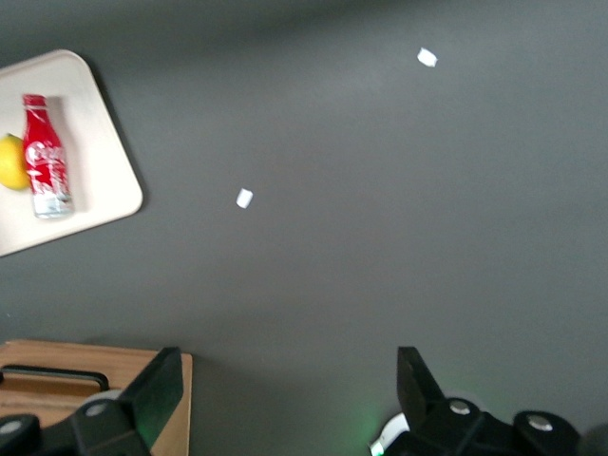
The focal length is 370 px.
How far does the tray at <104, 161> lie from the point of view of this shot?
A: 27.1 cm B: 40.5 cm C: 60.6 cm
C
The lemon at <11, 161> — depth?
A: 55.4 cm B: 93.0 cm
A
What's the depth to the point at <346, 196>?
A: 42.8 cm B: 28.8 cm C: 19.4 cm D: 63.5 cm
D
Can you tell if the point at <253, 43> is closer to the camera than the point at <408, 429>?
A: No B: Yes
B
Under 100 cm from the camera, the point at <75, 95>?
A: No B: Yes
B
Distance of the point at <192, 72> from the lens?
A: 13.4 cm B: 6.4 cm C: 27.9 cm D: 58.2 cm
D
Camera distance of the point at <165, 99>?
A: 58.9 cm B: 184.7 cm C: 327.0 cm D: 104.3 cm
A
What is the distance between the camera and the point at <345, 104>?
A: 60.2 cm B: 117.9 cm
A
